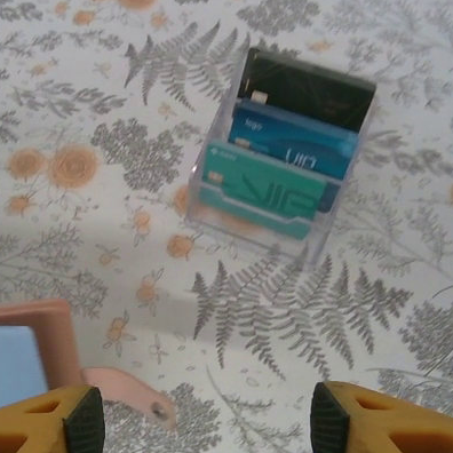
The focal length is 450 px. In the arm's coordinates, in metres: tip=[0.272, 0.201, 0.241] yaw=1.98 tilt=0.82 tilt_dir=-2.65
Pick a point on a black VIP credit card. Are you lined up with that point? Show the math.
Black VIP credit card: pixel (301, 88)
Going straight down, the gripper lands at: (235, 411)
Gap right in the image ≈ 0.052 m
Gap up in the image ≈ 0.208 m
Image right, in the arm's axes = (cos(yaw), sin(yaw)) = (cos(1.98), sin(1.98)) = (-0.398, 0.917)
Image up, in the arm's axes = (-sin(yaw), cos(yaw)) = (-0.917, -0.398)
Move = gap right · image right + gap up · image up = 0.052 · (-0.398, 0.917) + 0.208 · (-0.917, -0.398) = (-0.211, -0.035) m
Goal = tip + move = (0.272, 0.201) + (-0.211, -0.035) = (0.061, 0.166) m
Length of the move = √((-0.211)² + (-0.035)²) = 0.214 m
Lined up (within 0.02 m)? 0.214 ≥ 0.02, so no
